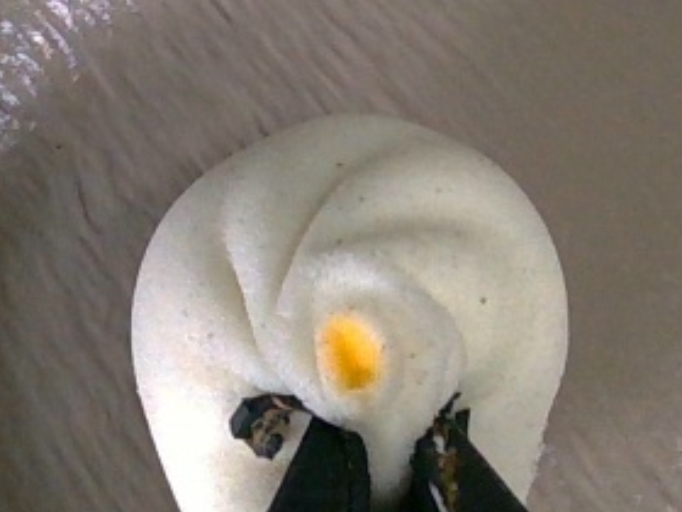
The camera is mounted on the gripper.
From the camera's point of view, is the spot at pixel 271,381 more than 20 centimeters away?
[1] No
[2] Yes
1
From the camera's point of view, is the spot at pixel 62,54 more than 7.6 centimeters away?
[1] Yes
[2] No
1
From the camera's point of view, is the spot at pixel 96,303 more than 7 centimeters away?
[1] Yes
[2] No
1
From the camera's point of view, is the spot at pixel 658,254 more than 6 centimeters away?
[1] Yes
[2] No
1
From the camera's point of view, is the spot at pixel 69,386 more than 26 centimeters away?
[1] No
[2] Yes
1
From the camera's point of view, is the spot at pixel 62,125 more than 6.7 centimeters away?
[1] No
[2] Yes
2
